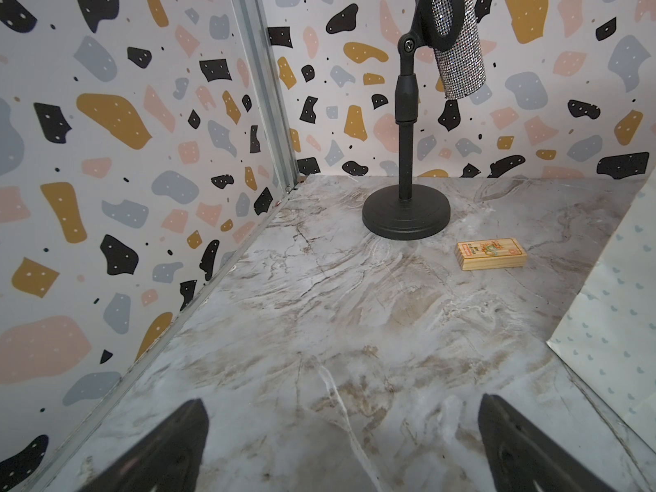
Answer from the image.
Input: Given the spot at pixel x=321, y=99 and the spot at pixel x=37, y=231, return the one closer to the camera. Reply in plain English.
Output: The nearer to the camera, of the spot at pixel x=321, y=99 and the spot at pixel x=37, y=231, is the spot at pixel x=37, y=231.
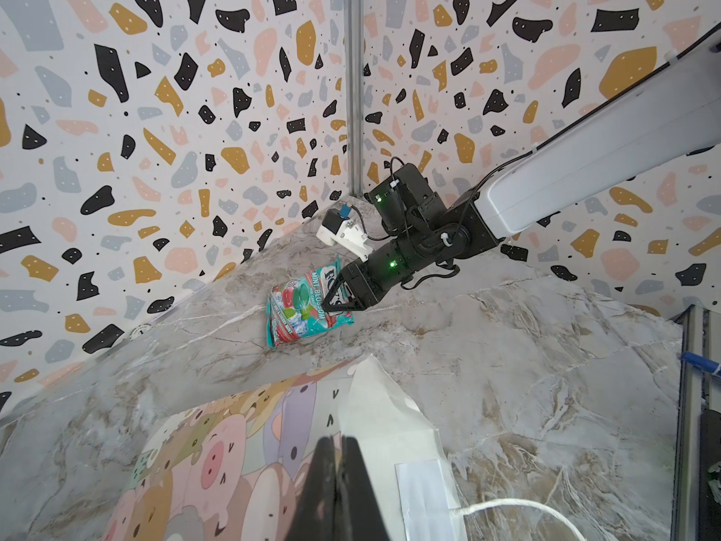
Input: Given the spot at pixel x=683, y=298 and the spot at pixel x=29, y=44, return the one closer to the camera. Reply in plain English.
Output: The nearer to the camera, of the spot at pixel x=683, y=298 and the spot at pixel x=29, y=44, is the spot at pixel x=29, y=44.
